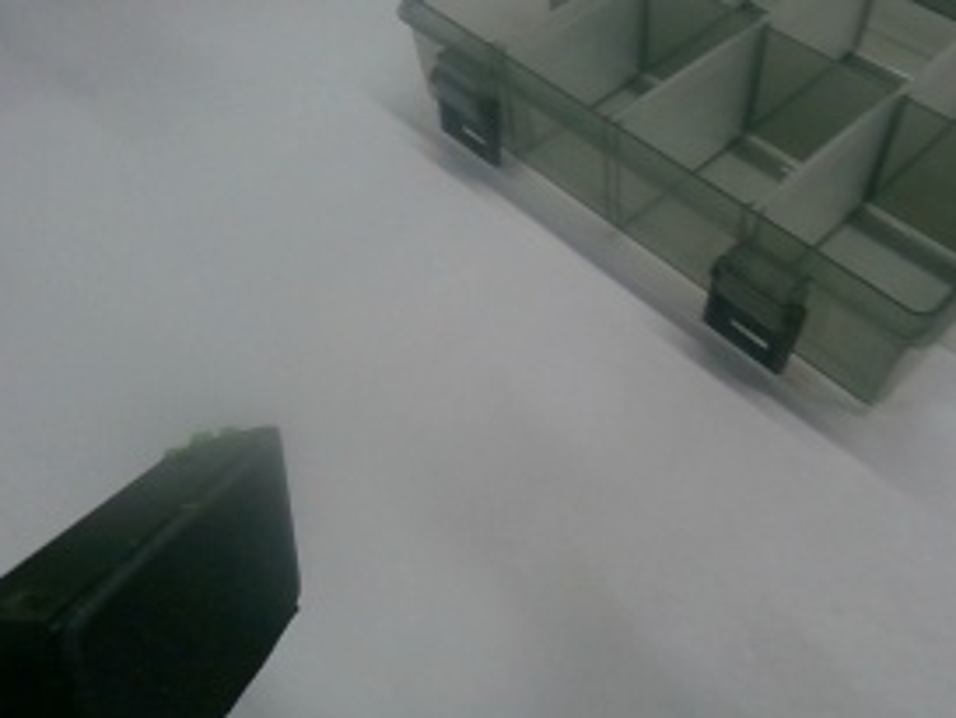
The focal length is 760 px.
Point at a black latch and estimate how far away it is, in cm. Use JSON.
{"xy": [754, 306], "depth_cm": 19.1}
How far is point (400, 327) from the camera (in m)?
0.226
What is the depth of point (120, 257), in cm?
24.6
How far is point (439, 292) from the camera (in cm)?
23.2
